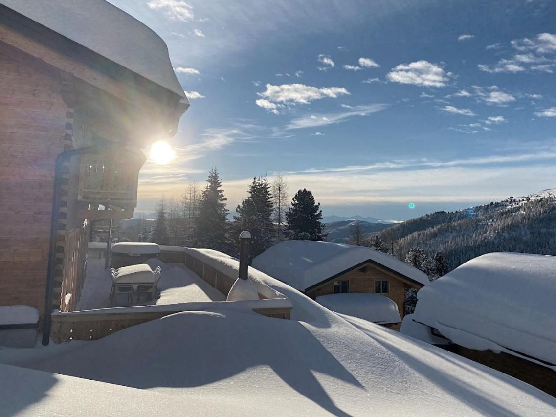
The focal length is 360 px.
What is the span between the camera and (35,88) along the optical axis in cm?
684

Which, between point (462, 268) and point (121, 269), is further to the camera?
point (462, 268)

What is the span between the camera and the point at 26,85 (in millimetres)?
6803

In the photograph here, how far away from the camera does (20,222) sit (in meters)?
6.74

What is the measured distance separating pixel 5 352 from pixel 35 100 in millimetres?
4515

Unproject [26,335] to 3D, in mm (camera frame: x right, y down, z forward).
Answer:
(-4531, 2286, 6632)

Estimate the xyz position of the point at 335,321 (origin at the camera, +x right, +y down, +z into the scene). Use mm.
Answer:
(1372, 2692, 8549)

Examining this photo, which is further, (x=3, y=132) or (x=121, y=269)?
(x=121, y=269)

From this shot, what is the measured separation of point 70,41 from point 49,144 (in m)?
1.97

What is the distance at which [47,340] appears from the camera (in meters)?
6.72

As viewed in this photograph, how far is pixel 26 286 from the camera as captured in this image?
6799mm

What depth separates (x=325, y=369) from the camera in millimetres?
5773

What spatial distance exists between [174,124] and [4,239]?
4.05m

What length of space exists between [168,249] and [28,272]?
11.6m

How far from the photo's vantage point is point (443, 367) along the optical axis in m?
7.66

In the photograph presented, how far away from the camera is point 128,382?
505cm

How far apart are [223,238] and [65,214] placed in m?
30.8

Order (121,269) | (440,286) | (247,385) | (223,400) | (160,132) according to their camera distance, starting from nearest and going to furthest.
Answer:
(223,400)
(247,385)
(160,132)
(121,269)
(440,286)

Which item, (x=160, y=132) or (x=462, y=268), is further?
(x=462, y=268)

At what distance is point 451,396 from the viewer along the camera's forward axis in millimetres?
5905

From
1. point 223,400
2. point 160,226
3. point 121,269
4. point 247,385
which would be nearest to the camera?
point 223,400

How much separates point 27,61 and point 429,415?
28.9 ft

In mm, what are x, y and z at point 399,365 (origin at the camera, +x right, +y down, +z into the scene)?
(2240, 2907, 6626)
